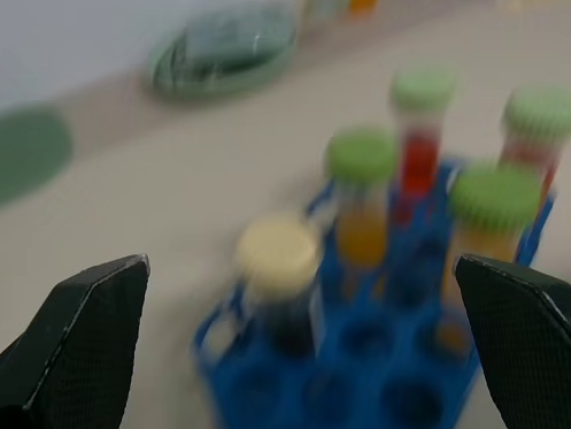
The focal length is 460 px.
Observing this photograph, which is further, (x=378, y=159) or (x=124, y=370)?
(x=378, y=159)

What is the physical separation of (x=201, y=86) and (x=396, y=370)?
39.8 cm

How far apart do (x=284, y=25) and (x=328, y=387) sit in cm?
44.9

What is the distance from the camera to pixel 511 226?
18.0 cm

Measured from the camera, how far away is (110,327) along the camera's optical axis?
0.256 feet

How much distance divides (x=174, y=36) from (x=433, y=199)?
434 mm

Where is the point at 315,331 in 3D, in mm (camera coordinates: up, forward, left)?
(-55, 214, -13)

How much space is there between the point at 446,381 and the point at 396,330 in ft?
0.107

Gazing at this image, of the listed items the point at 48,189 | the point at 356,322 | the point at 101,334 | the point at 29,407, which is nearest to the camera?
the point at 29,407

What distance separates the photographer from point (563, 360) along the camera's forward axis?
0.226 ft

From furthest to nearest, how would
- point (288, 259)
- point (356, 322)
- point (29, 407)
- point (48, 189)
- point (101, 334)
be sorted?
point (48, 189) > point (356, 322) > point (288, 259) > point (101, 334) > point (29, 407)

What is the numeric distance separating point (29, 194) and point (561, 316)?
1.531 feet

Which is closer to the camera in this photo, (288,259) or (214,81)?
(288,259)

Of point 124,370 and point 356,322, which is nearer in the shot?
point 124,370

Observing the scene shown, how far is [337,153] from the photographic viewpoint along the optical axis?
21.9 centimetres

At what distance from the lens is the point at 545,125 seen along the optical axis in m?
0.221

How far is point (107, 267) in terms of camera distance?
0.281 ft

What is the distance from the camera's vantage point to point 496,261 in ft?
0.310

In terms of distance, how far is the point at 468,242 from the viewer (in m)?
0.199

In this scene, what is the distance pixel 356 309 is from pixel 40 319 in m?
0.192

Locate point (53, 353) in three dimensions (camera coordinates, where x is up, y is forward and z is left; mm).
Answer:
(-19, 60, 32)

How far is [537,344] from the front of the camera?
0.247ft

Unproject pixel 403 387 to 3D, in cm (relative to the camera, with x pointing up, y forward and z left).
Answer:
(-7.9, 20.9, -5.3)
